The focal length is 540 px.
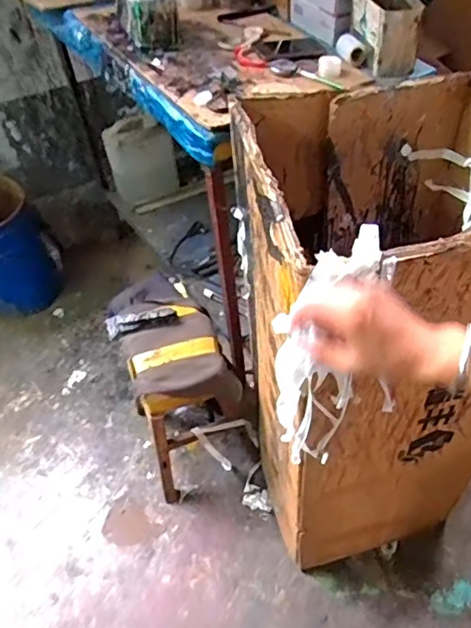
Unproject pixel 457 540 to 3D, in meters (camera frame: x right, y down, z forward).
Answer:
(0.547, 0.561, 1.215)

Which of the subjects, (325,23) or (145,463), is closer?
(325,23)

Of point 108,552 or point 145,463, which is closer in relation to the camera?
point 108,552

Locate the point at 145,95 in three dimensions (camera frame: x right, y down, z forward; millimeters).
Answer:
(-166, -431, 1198)

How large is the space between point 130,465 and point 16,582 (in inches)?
14.58

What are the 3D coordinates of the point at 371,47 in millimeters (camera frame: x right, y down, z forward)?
(286, -535, 1138)

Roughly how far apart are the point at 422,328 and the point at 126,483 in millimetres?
1185

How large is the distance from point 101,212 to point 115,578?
1207 mm

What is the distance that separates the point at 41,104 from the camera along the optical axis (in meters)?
1.961

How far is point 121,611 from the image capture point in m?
1.228

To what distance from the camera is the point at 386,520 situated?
1135 mm

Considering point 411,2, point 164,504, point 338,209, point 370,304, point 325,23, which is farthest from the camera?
point 164,504

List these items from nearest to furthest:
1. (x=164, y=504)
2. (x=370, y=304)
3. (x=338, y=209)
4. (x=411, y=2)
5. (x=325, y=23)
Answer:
(x=370, y=304)
(x=338, y=209)
(x=411, y=2)
(x=325, y=23)
(x=164, y=504)

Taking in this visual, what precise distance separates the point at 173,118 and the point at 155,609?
3.444ft

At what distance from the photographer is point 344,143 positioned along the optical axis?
89.1 centimetres

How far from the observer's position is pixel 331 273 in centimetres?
58.2

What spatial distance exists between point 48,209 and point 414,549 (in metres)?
1.573

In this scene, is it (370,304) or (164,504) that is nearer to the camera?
(370,304)

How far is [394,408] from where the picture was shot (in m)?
0.820

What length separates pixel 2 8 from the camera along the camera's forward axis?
1747 millimetres

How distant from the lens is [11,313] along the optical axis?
1.852 metres

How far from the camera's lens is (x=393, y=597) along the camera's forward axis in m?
1.161

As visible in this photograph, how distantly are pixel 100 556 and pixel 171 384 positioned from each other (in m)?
0.496
